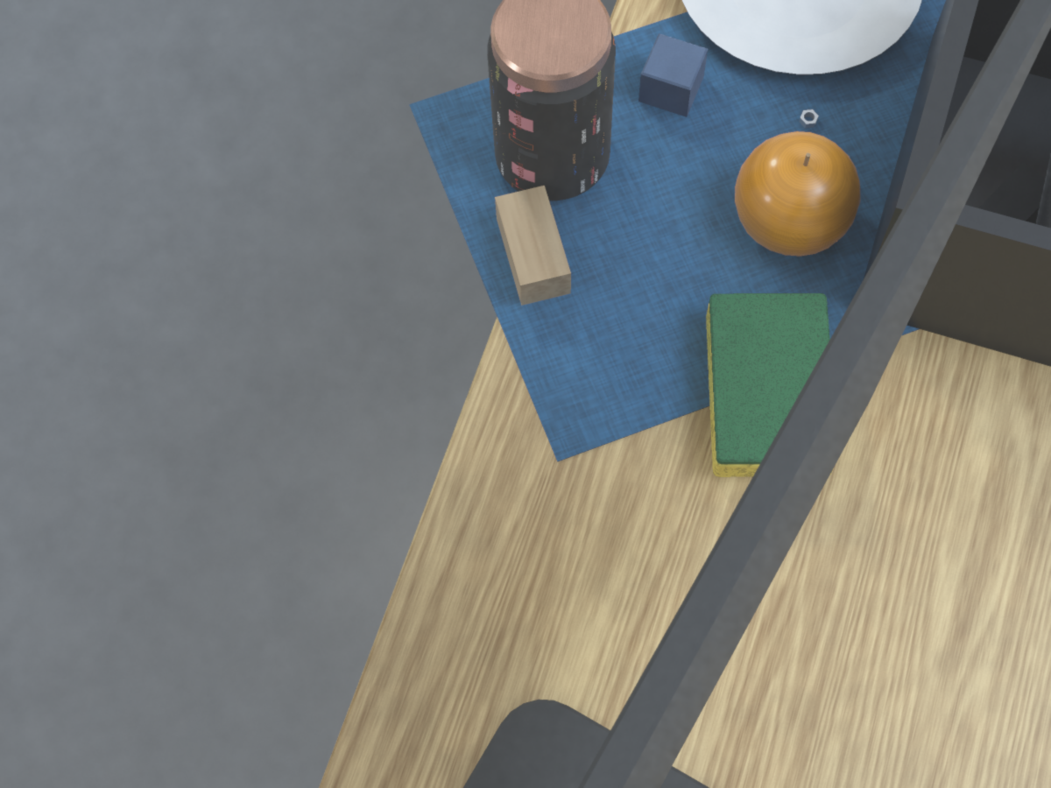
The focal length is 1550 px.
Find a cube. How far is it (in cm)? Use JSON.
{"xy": [673, 74], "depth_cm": 92.1}
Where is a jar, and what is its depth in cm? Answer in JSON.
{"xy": [552, 94], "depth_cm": 82.2}
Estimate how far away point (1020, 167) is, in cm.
90.9
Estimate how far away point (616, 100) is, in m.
0.952
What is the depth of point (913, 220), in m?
0.370
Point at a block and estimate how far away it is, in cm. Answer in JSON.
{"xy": [532, 245], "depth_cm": 88.5}
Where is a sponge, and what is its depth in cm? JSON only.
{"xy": [758, 369], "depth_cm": 85.1}
